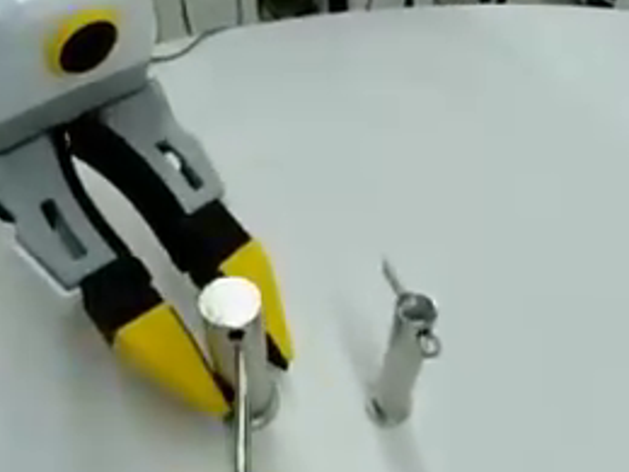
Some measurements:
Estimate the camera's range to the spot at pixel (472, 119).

About 358 mm

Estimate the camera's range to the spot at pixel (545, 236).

About 270 mm

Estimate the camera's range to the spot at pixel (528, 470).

About 174 mm

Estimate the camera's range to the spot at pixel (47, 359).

About 205 mm

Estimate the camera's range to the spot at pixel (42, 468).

About 167 mm

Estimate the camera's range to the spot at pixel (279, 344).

About 191 mm

